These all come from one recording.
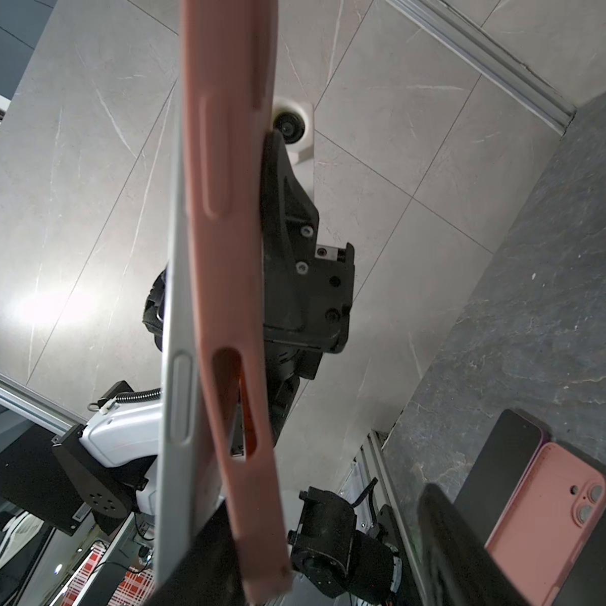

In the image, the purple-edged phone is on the right.
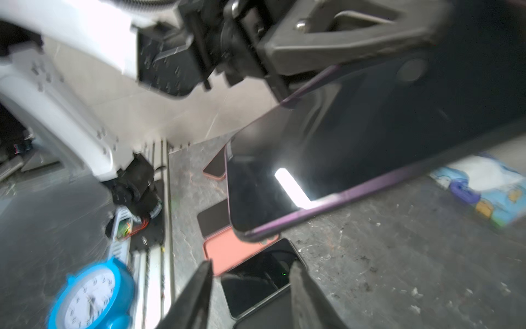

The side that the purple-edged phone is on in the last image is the right.
